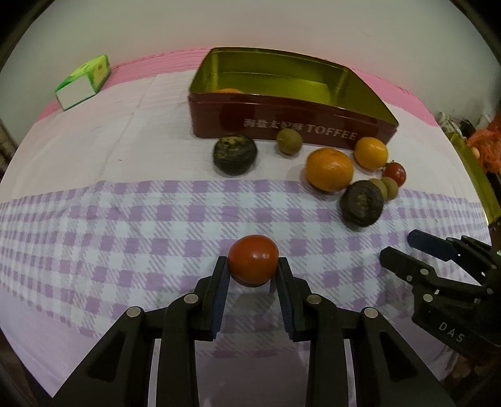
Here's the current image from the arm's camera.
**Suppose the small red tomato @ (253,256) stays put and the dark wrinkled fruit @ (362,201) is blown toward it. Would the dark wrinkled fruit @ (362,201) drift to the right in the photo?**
No.

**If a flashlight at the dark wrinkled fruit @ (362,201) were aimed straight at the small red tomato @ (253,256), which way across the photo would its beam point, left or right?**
Left.

